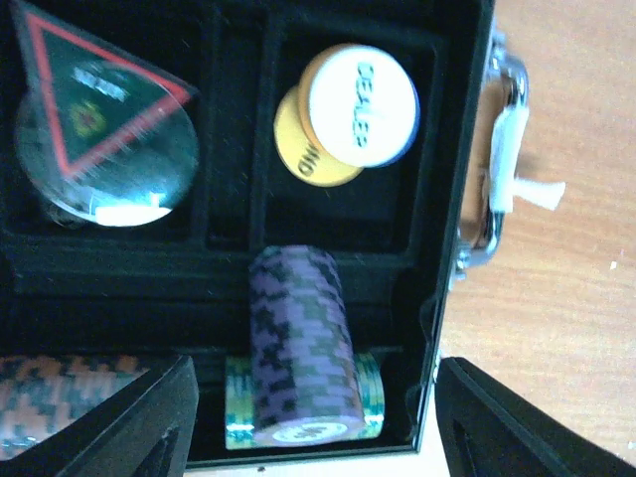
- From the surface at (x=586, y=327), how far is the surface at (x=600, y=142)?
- Just about 116 mm.
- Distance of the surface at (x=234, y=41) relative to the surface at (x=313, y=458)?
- Straight line: 191 mm.
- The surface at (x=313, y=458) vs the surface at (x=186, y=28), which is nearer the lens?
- That would be the surface at (x=186, y=28).
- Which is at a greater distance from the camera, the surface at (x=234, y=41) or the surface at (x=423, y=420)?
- It would be the surface at (x=423, y=420).
